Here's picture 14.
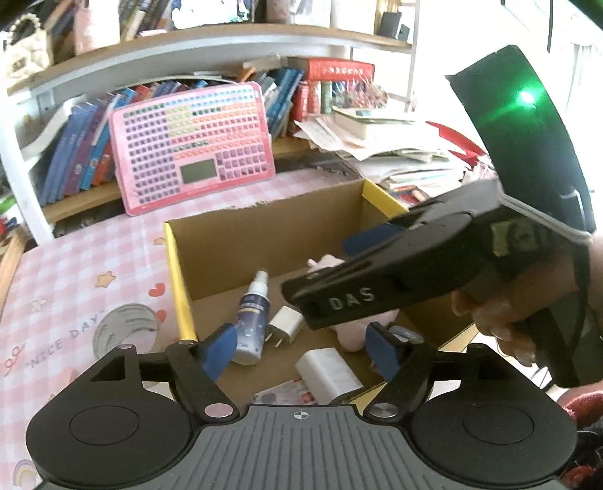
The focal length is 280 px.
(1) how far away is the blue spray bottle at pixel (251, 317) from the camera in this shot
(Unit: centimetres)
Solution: 27.7
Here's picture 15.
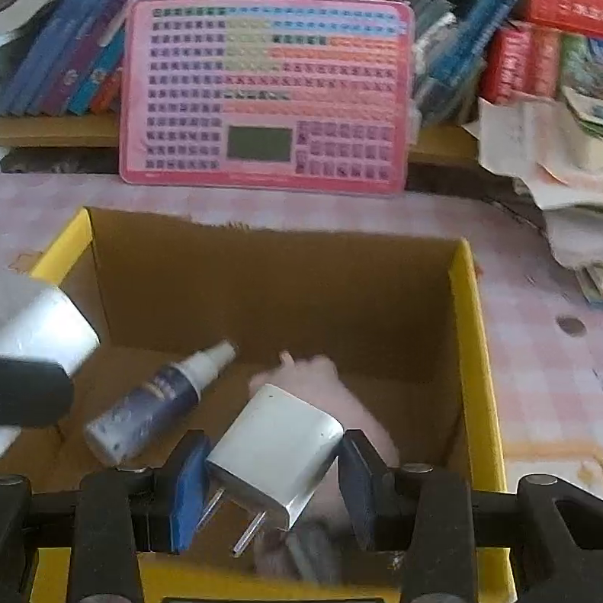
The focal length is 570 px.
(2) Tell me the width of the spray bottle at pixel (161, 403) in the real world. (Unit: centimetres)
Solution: 3.3
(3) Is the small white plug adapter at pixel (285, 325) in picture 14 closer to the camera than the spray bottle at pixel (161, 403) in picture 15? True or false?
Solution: True
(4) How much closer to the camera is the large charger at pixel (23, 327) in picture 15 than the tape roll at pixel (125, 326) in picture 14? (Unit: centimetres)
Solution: 12.4
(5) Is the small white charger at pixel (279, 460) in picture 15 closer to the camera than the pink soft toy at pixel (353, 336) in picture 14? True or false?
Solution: True
